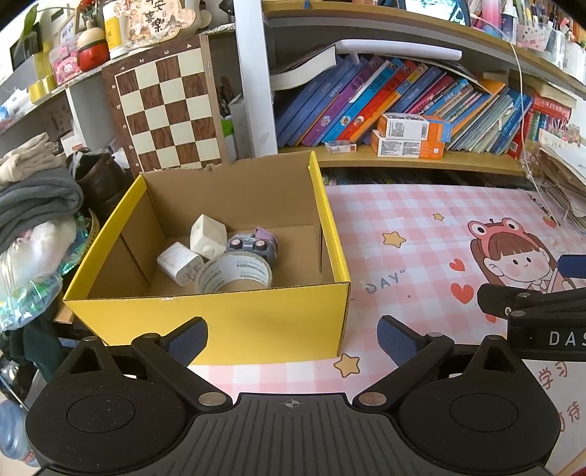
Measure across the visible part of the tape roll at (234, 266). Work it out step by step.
True span ≈ 7.9 cm
Opposite edges: (197, 274), (270, 268)
Span in the image = sqrt((270 - 197)^2 + (274 - 268)^2) = 73 px
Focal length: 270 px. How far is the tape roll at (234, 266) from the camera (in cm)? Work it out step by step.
Depth = focal length * true span / span in the image = 270 * 7.9 / 73 = 29.2 cm
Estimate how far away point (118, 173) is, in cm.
36.6
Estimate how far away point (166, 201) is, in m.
0.352
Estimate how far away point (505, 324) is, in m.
0.251
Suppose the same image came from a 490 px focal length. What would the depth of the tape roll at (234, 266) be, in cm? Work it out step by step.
Depth = focal length * true span / span in the image = 490 * 7.9 / 73 = 53.0 cm
